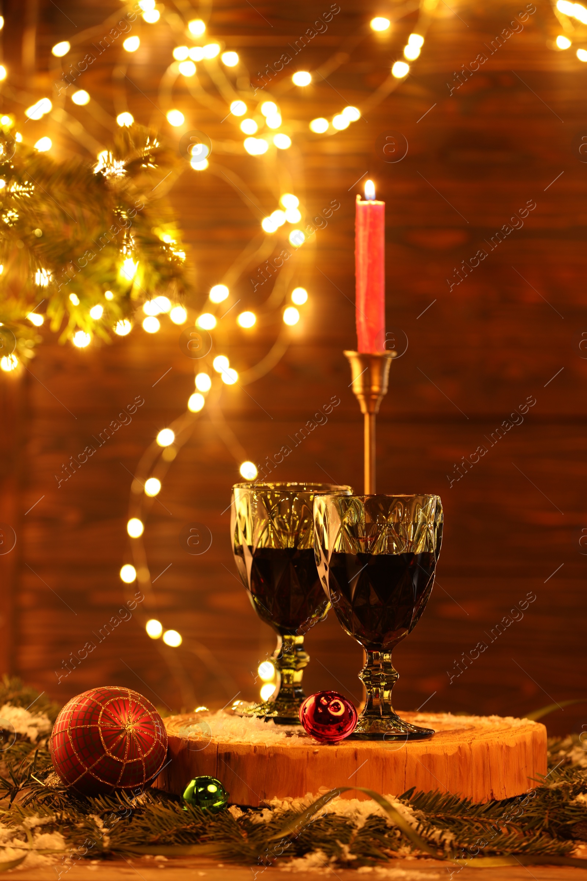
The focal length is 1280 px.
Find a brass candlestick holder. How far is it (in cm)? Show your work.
Position in the image: (371, 399)
Endpoints: (369, 494), (371, 353)
Size in pixels = √((371 - 369)² + (494 - 353)²) = 141 px
Actual size ≈ 10.3 cm
Distance from the camera = focal length · actual size / size in pixels = 1280 · 10.3 / 141 = 93.5 cm
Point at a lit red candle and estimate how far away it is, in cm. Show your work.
Position in the image: (371, 271)
Endpoints: (369, 181), (371, 351)
Size in pixels = √((371 - 369)² + (351 - 181)²) = 170 px
Actual size ≈ 12.5 cm
Distance from the camera = focal length · actual size / size in pixels = 1280 · 12.5 / 170 = 94.1 cm
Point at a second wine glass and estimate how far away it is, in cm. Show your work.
Position in the image: (280, 578)
Endpoints: (274, 483), (290, 724)
Size in pixels = √((290 - 274)² + (724 - 483)²) = 242 px
Actual size ≈ 17.7 cm
Distance from the camera = focal length · actual size / size in pixels = 1280 · 17.7 / 242 = 93.6 cm
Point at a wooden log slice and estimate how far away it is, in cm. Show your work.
Position in the image: (354, 763)
Endpoints: (170, 758), (545, 758)
Size in pixels = 545 - 170 = 375 px
Actual size ≈ 24.6 cm
Distance from the camera = focal length · actual size / size in pixels = 1280 · 24.6 / 375 = 84.0 cm
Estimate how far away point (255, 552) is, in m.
0.93
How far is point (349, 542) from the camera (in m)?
0.86
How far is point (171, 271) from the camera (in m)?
1.15
